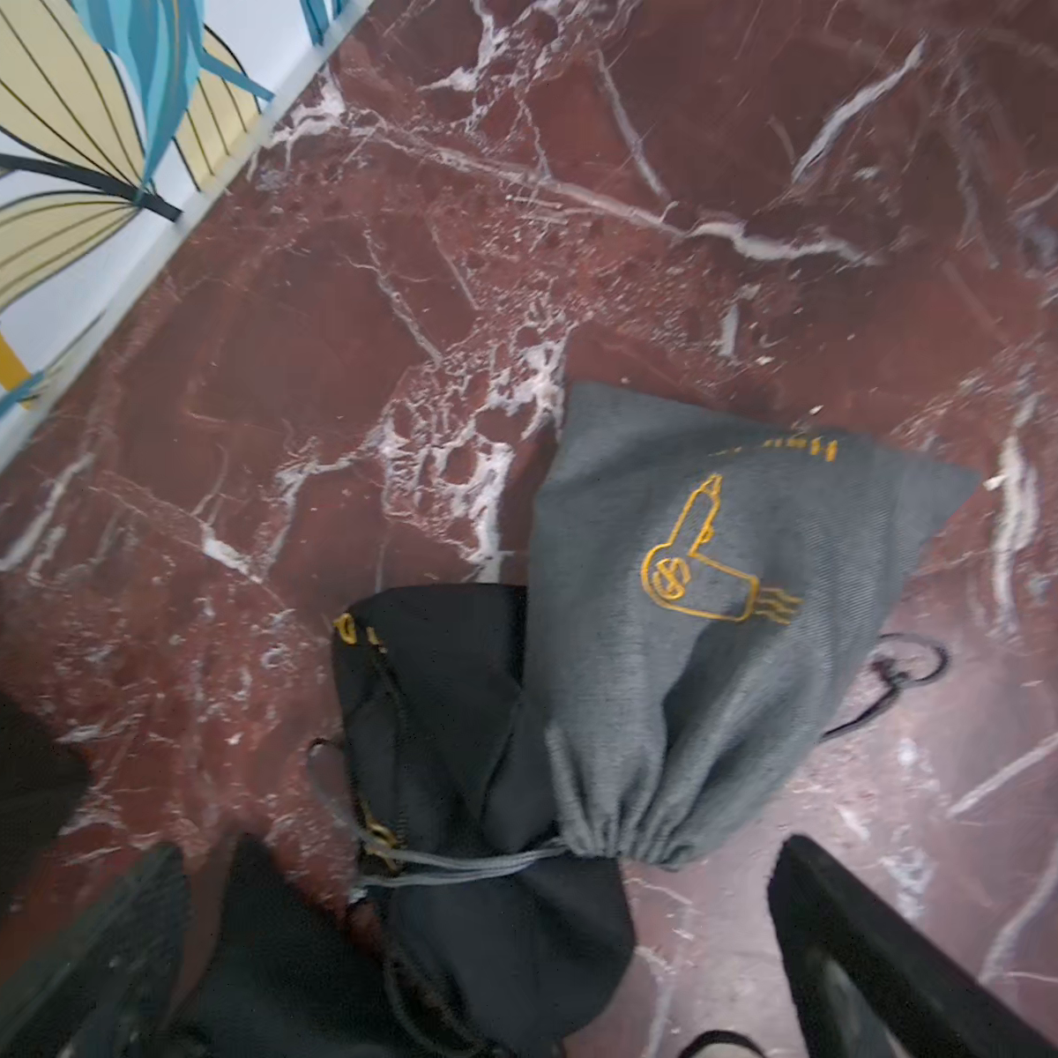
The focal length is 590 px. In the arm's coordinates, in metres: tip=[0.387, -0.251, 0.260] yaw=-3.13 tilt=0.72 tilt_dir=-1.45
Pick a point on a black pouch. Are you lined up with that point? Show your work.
Black pouch: at (441, 733)
Going straight down, the gripper lands at: (512, 765)
Gap right in the picture ≈ -0.027 m
Gap up in the picture ≈ 0.009 m
Picture right, in the arm's axes = (cos(yaw), sin(yaw)) = (cos(-3.13), sin(-3.13)) = (-1.000, -0.012)
Picture up, in the arm's axes = (-sin(yaw), cos(yaw)) = (0.012, -1.000)
Move = gap right * picture right + gap up * picture up = -0.027 * (-1.000, -0.012) + 0.009 * (0.012, -1.000) = (0.027, -0.009) m
New position = tip + move = (0.387, -0.251) + (0.027, -0.009) = (0.414, -0.260) m
Distance to move = sqrt(0.027^2 + (-0.009)^2) = 0.028 m
Lined up (within 0.02 m)? 0.028 >= 0.02, so no
